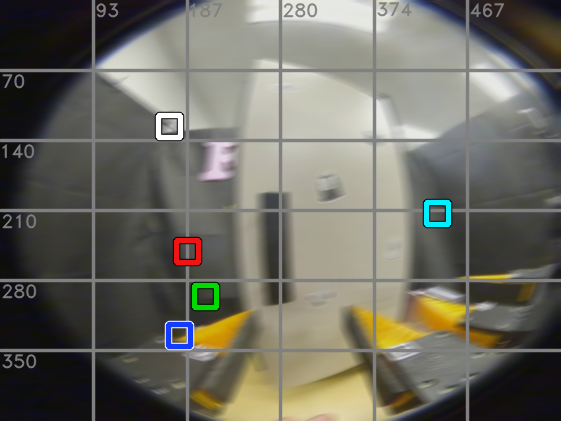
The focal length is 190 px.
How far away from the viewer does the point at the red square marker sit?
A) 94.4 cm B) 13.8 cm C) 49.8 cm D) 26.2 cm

A) 94.4 cm

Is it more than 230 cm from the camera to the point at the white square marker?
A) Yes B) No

B) No

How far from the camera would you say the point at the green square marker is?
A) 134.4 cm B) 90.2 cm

B) 90.2 cm

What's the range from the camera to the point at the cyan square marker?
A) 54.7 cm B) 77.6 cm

B) 77.6 cm

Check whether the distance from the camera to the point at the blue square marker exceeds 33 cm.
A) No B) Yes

B) Yes

